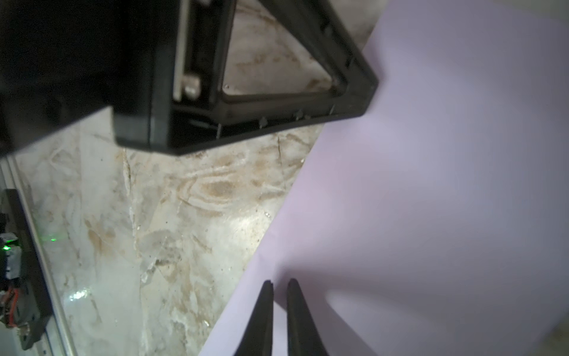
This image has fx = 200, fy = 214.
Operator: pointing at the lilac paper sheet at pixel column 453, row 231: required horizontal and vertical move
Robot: About 2.6 inches to the right and 1.5 inches up.
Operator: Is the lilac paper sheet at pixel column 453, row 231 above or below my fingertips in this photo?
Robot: The lilac paper sheet at pixel column 453, row 231 appears above the fingertips in the photo.
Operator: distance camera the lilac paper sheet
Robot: Roughly 2.9 inches from the viewpoint.
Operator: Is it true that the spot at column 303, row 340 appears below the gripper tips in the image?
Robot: Yes.
